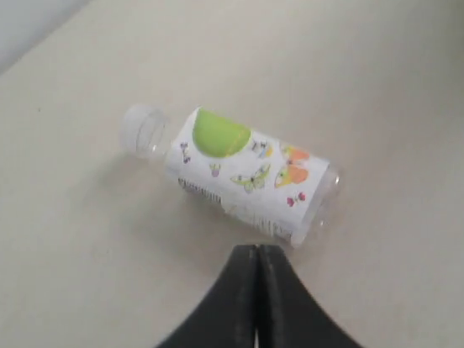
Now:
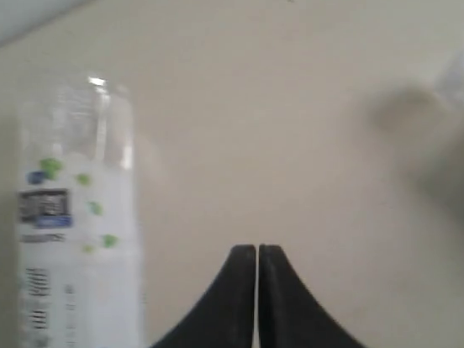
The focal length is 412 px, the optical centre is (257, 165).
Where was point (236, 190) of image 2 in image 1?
out of view
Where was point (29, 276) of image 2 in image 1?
out of view
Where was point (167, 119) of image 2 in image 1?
out of view
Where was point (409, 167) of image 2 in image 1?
[125, 214]
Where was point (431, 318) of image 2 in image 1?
[143, 340]
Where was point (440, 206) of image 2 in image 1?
[150, 239]
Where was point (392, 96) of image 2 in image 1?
[111, 160]
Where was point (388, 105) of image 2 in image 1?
[107, 168]
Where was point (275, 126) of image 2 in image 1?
[12, 211]
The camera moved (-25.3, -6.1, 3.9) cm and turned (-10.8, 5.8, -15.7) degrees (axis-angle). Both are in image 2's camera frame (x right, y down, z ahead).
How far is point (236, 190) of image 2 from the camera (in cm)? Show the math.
In image 1: out of view, so can't triangulate
Depth ≈ 28.2 cm
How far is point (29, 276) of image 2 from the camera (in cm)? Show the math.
In image 1: out of view, so can't triangulate
Depth ≈ 20.4 cm
